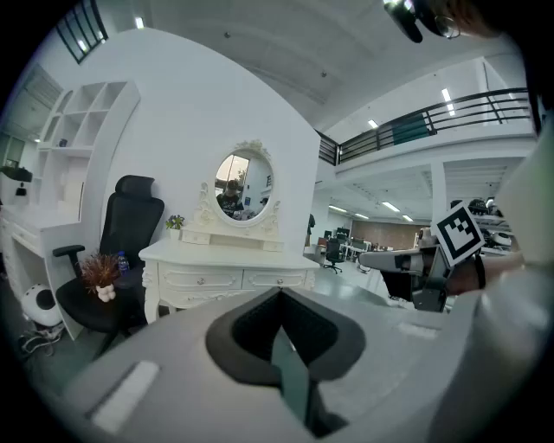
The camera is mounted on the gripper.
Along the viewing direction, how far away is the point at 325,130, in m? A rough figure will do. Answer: Looks like 3.56 m.
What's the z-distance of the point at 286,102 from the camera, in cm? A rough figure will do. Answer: 109 cm or so.
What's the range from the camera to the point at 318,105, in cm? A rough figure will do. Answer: Roughly 331 cm.
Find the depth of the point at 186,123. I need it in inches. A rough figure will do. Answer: 31 in.
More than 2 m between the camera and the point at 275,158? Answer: No
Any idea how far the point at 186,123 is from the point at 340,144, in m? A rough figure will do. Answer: It comes to 3.78 m.
